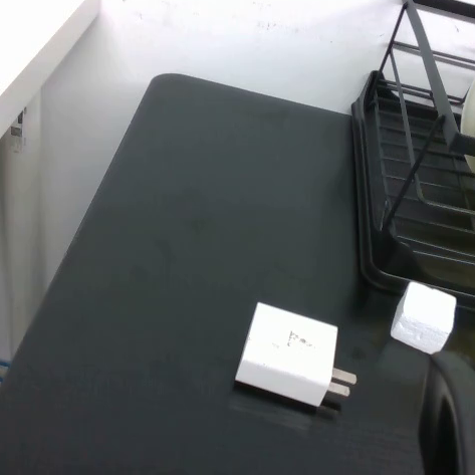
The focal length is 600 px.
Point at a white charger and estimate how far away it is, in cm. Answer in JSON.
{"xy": [290, 348], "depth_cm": 35.8}
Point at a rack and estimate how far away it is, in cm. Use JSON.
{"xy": [431, 231], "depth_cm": 52.1}
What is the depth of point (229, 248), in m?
0.466
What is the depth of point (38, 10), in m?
0.598
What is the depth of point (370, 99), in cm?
68.6
